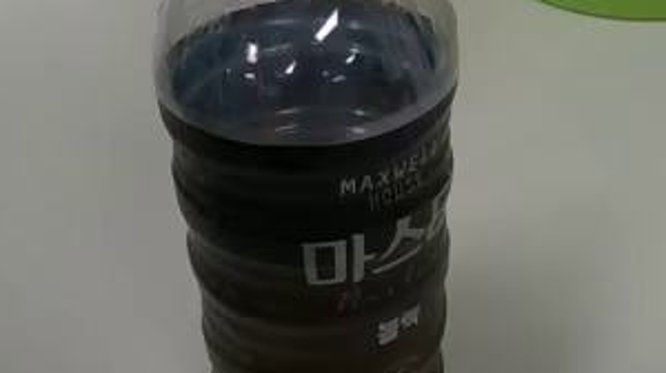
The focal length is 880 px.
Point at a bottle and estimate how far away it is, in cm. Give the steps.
Location: (305, 89)
Edge pixels: (163, 115), (449, 115)
Size in the image = 449 - 163 = 286 px
True size: about 6.2 cm
Distance from the camera = focal length * true size / size in the image = 880 * 6.2 / 286 = 19.1 cm
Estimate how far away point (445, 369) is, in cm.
27.7
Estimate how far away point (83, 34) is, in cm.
48.4
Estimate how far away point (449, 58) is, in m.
0.190
